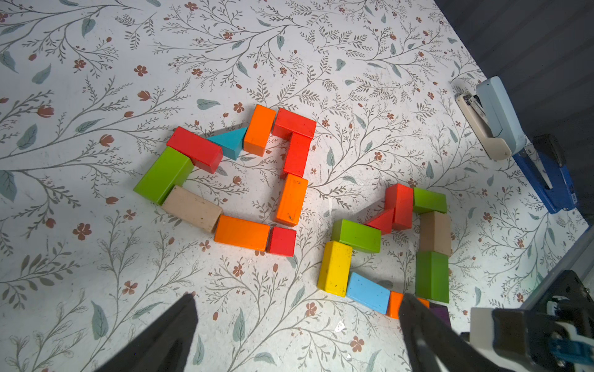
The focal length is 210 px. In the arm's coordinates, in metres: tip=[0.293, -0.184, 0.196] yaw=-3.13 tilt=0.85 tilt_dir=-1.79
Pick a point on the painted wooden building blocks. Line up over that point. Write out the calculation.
Painted wooden building blocks: pixel (240, 232)
Where the gripper would land: (260, 280)
Offset right in the picture ≈ -0.028 m
Offset up in the picture ≈ 0.050 m
Picture right, in the arm's axes = (cos(yaw), sin(yaw)) = (cos(-3.13), sin(-3.13)) = (-1.000, -0.012)
Picture up, in the arm's axes = (-sin(yaw), cos(yaw)) = (0.012, -1.000)
Move = offset right × picture right + offset up × picture up = -0.028 × (-1.000, -0.012) + 0.050 × (0.012, -1.000) = (0.029, -0.050) m
Goal = tip + move = (0.293, -0.184) + (0.029, -0.050) = (0.322, -0.234) m
Distance to move = √(0.029² + (-0.050)²) = 0.058 m
Lined up before moving (within 0.02 m)? 0.058 ≥ 0.02, so no
